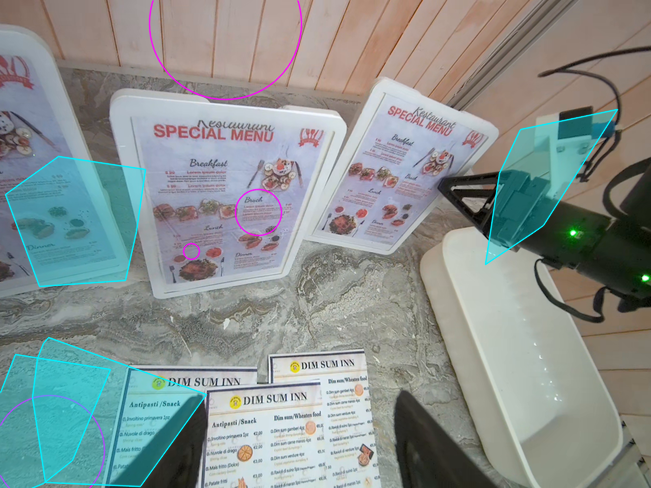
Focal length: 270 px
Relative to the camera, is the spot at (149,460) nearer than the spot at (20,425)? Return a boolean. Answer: true
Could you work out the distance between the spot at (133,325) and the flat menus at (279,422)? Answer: 19.4 cm
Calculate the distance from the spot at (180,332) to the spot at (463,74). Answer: 78.6 cm
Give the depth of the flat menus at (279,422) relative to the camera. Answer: 30.9 cm
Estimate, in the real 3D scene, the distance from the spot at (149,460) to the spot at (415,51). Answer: 70.3 cm
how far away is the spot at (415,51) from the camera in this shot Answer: 58.4 cm
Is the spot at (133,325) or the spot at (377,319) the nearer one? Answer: the spot at (133,325)
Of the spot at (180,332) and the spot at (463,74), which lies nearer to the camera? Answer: the spot at (180,332)
